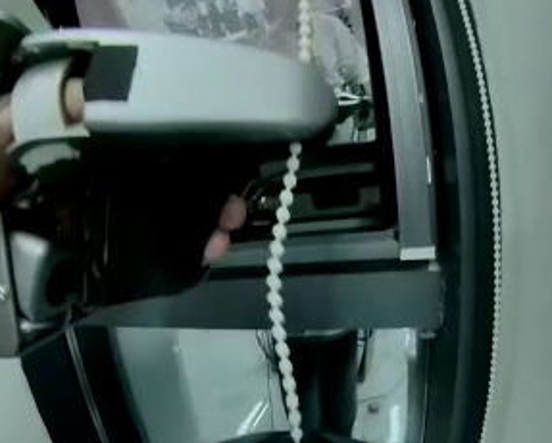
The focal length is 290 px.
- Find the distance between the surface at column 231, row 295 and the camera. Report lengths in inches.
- Approximately 12.8 inches.
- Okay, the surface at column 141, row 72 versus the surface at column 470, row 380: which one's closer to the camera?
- The surface at column 141, row 72.
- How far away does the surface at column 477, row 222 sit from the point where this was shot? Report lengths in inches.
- Approximately 8.1 inches.
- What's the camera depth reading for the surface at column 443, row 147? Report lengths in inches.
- Approximately 9.9 inches.
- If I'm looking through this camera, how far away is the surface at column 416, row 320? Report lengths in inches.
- Approximately 10.4 inches.
